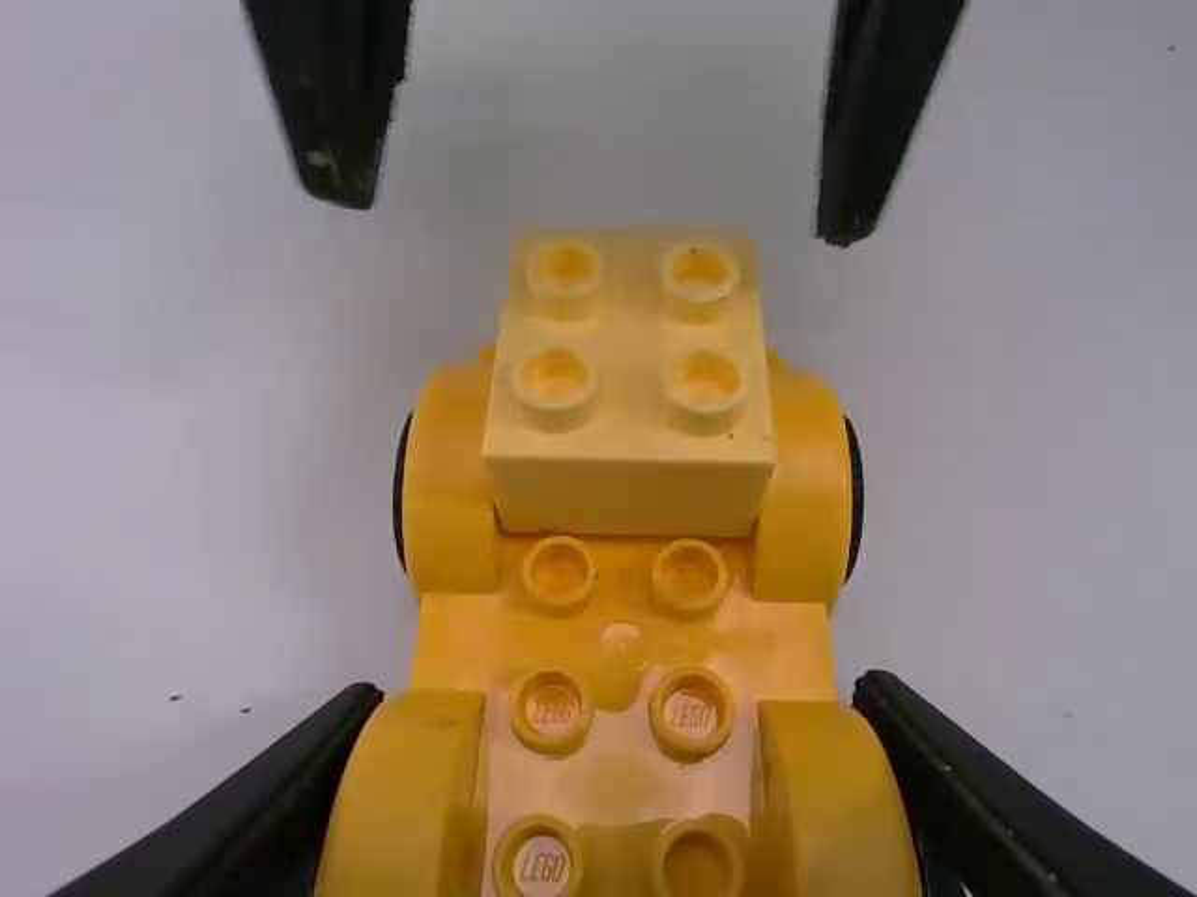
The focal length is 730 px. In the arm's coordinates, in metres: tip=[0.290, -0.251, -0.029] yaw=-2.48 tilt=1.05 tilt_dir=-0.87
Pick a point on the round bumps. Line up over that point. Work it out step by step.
Round bumps: at (692, 714)
Spot straight below the gripper: (618, 720)
Offset right in the picture ≈ 0.009 m
Offset up in the picture ≈ -0.002 m
Picture right, in the arm's axes = (cos(yaw), sin(yaw)) = (cos(-2.48), sin(-2.48)) = (-0.789, -0.614)
Picture up, in the arm's axes = (-sin(yaw), cos(yaw)) = (0.614, -0.789)
Move = offset right * picture right + offset up * picture up = 0.009 * (-0.789, -0.614) + (-0.002) * (0.614, -0.789) = (-0.008, -0.004) m
Target = tip + move = (0.290, -0.251) + (-0.008, -0.004) = (0.282, -0.255) m
Length of the move = sqrt((-0.008)^2 + (-0.004)^2) = 0.009 m
Already lined up (within 0.02 m)? 0.009 < 0.02, so yes
